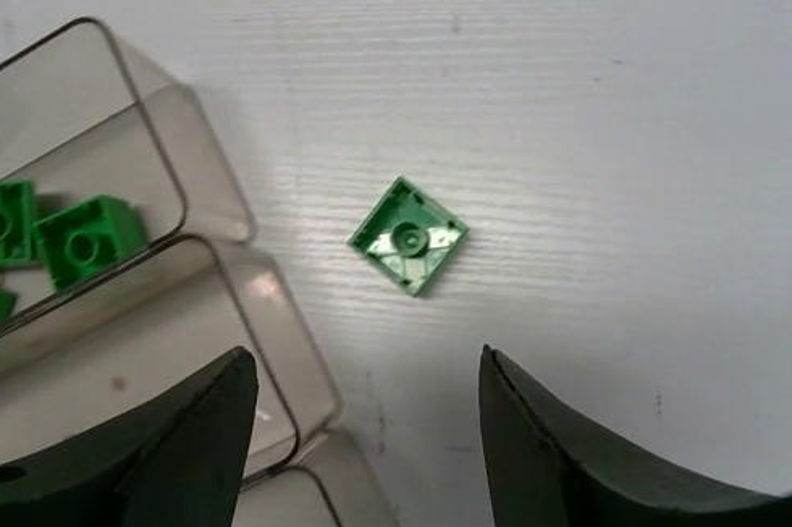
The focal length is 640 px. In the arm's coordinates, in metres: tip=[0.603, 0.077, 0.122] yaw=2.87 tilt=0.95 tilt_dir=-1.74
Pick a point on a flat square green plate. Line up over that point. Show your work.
Flat square green plate: pixel (409, 235)
Where the gripper would land: (412, 351)
Error right in the picture ≈ 0.002 m
Error up in the picture ≈ 0.043 m
Picture right, in the arm's axes = (cos(yaw), sin(yaw)) = (cos(2.87), sin(2.87)) = (-0.963, 0.268)
Picture up, in the arm's axes = (-sin(yaw), cos(yaw)) = (-0.268, -0.963)
Move = error right × picture right + error up × picture up = 0.002 × (-0.963, 0.268) + 0.043 × (-0.268, -0.963) = (-0.013, -0.041) m
Goal = tip + move = (0.603, 0.077) + (-0.013, -0.041) = (0.590, 0.036) m
Distance to move = √((-0.013)² + (-0.041)²) = 0.043 m
Lined up before moving (within 0.02 m)? 0.043 ≥ 0.02, so no
